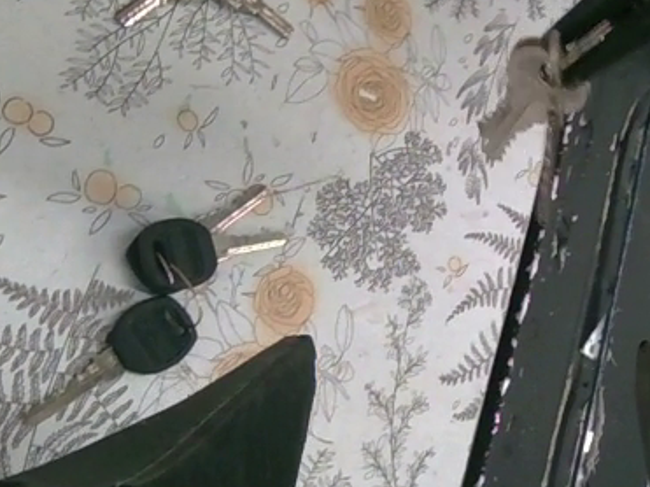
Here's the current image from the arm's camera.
The surface at column 554, row 368 has a depth from the camera of 15.3 inches.
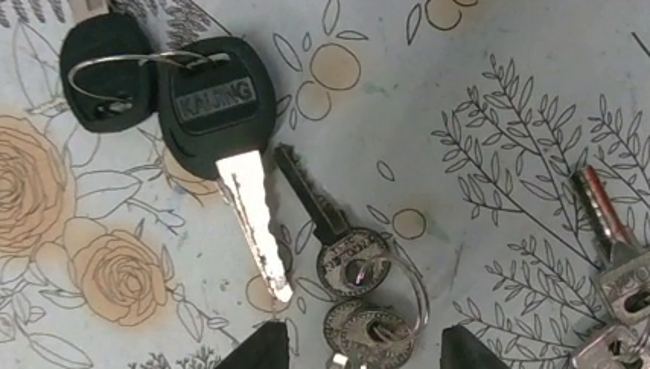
The surface at column 649, row 192 has a depth from the camera of 6.1 inches.
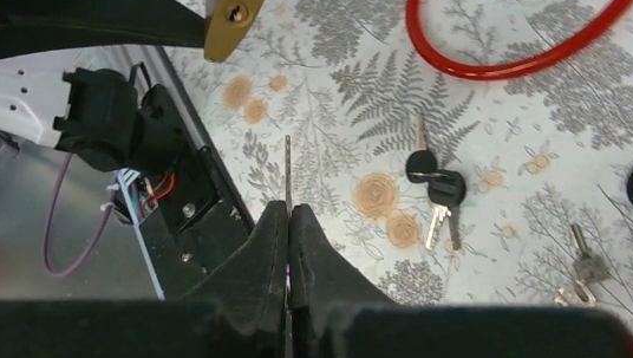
The surface at column 560, row 347 has a depth from the camera of 1.3 inches.
